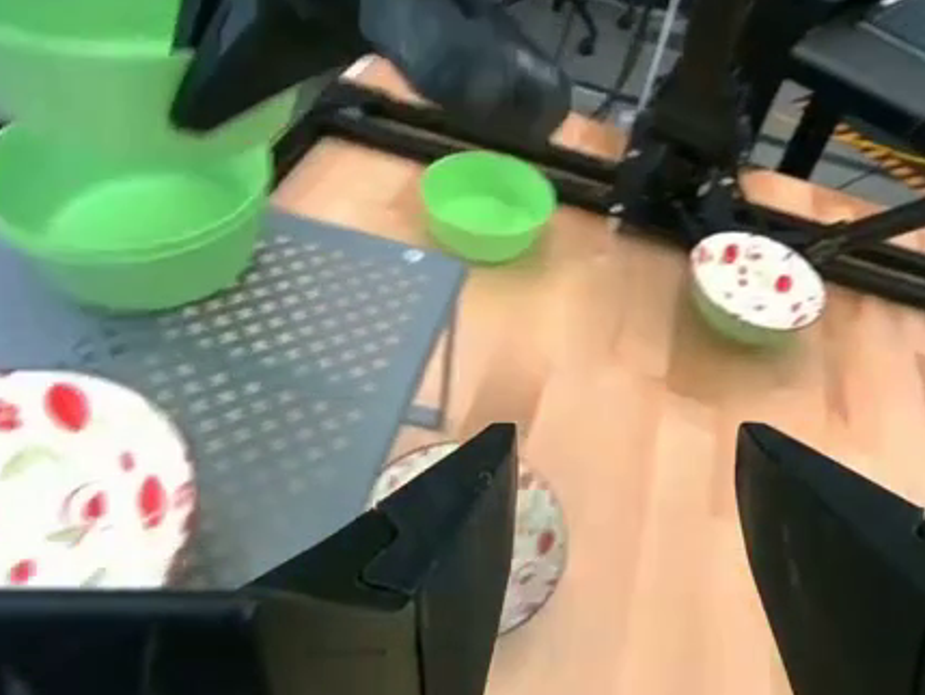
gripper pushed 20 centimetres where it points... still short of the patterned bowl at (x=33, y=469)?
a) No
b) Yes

a

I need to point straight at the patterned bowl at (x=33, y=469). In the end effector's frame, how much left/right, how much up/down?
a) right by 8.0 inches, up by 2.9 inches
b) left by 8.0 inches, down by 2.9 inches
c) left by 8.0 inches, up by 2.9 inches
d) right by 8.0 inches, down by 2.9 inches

b

